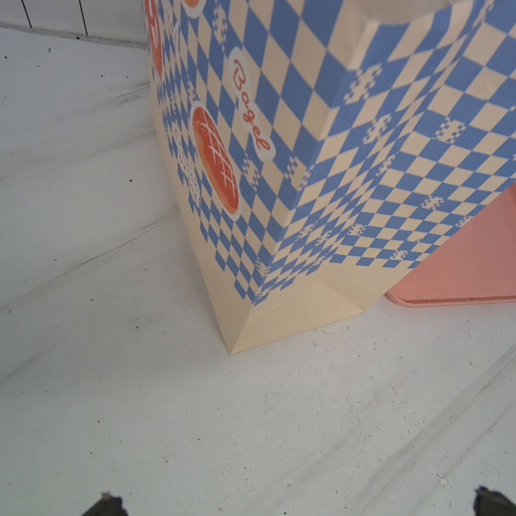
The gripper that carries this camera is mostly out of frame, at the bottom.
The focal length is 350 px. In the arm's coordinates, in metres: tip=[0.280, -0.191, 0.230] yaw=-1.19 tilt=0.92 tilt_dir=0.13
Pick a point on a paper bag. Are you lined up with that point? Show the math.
Paper bag: at (353, 114)
Spot straight below the gripper: (204, 484)
Gap right in the image ≈ 0.009 m
Gap up in the image ≈ 0.102 m
Image right, in the arm's axes = (cos(yaw), sin(yaw)) = (cos(-1.19), sin(-1.19)) = (0.372, -0.928)
Image up, in the arm's axes = (-sin(yaw), cos(yaw)) = (0.928, 0.372)
Move = gap right × image right + gap up × image up = 0.009 × (0.372, -0.928) + 0.102 × (0.928, 0.372) = (0.098, 0.030) m
New position = tip + move = (0.280, -0.191) + (0.098, 0.030) = (0.378, -0.161) m
Distance to move = √(0.098² + 0.030²) = 0.102 m
Lined up (within 0.02 m)? 0.102 ≥ 0.02, so no
